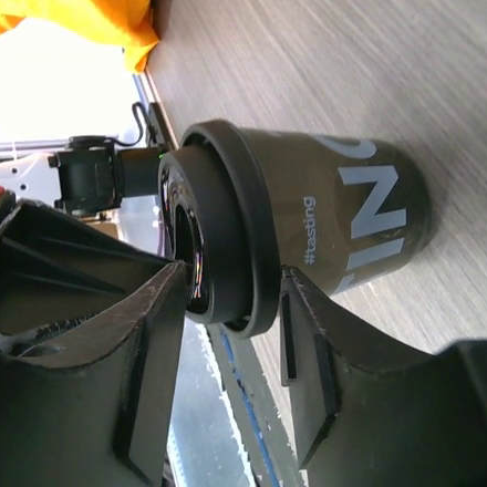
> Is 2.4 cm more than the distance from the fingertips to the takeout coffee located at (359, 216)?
Nope.
